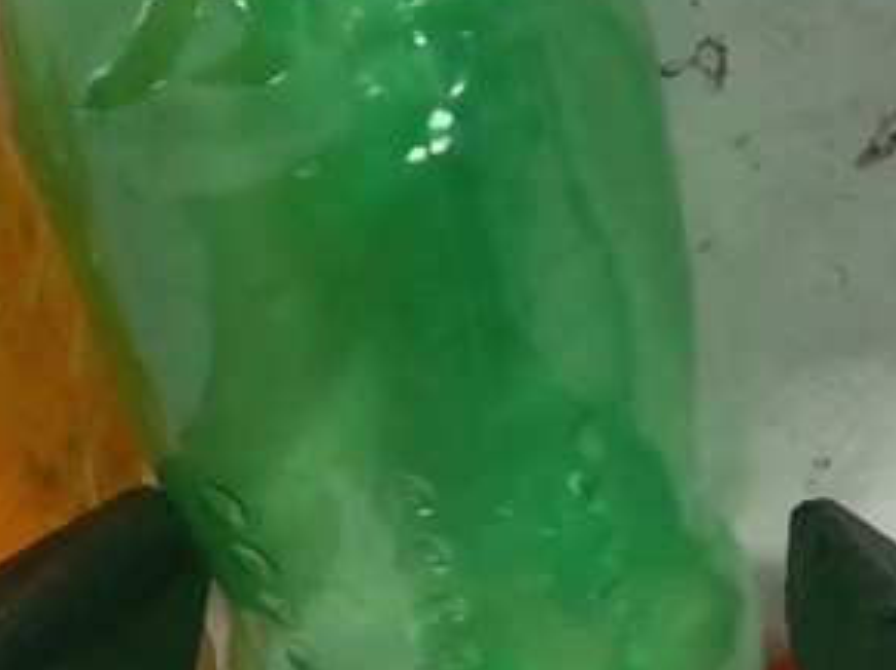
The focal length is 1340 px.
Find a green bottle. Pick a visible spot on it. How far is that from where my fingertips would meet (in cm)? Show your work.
Where the fingertips would meet: pixel (484, 521), depth: about 14.9 cm
Green bottle: pixel (322, 13), depth: about 10.9 cm
Ahead = object depth - fingertip depth = 10.9 - 14.9 = -4.0 cm
Right of the fingertips: about -1.2 cm
Down from the fingertips: about -4.6 cm
Distance = sqrt(ahead^2 + right^2 + down^2) = sqrt((-4.0)^2 + (-1.2)^2 + (-4.6)^2) = 6.2 cm
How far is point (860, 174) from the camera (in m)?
0.157
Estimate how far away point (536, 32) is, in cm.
11.7
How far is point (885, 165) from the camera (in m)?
0.156
